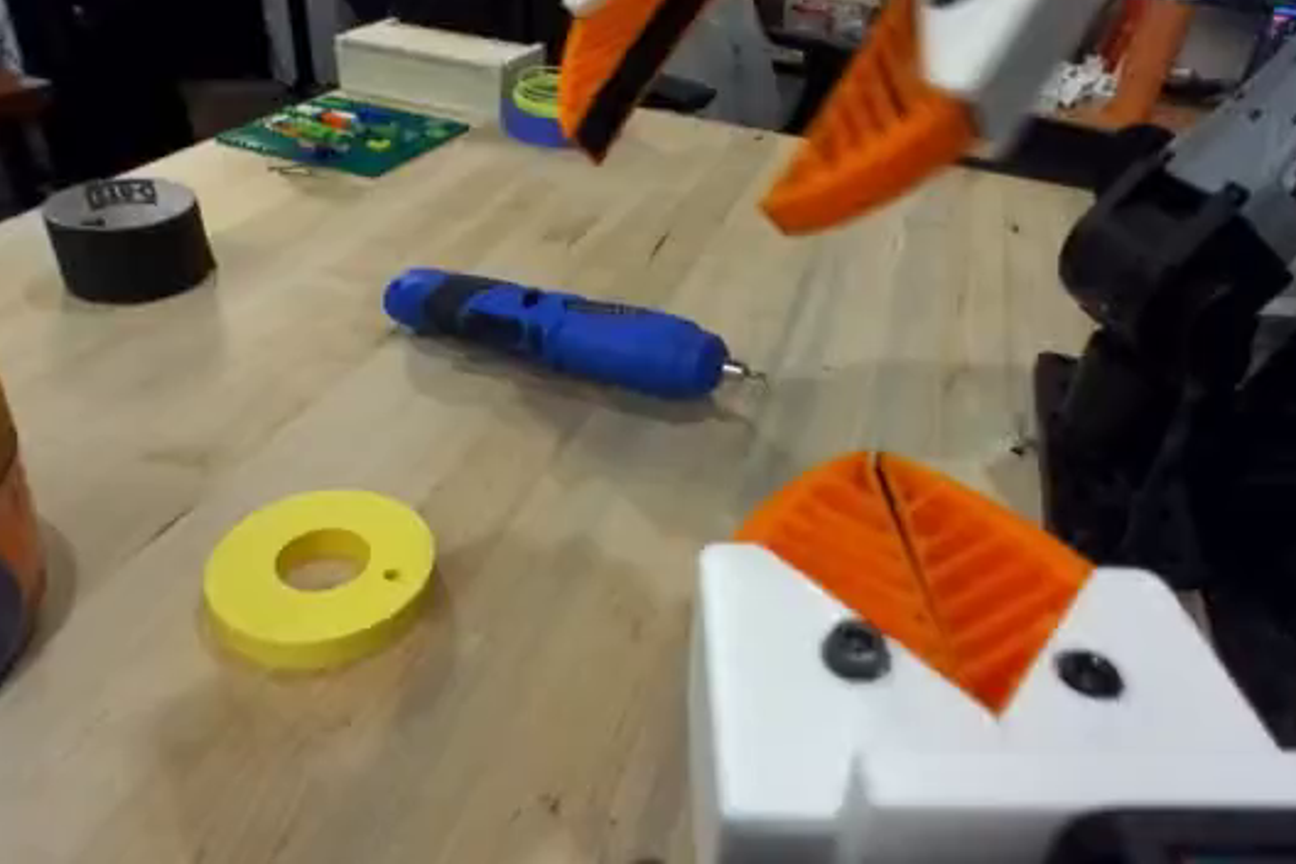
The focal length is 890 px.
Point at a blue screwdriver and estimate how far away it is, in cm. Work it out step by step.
Position in the image: (553, 335)
Opposite edges: (384, 290), (742, 373)
Apparent span = sqrt((742 - 384)**2 + (373 - 290)**2) = 367 px
Real span ~ 21.7 cm
Depth = focal length * real span / apparent span = 890 * 21.7 / 367 = 52.6 cm
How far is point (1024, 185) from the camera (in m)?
0.88
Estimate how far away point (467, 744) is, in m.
0.32
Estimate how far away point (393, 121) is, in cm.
84.9
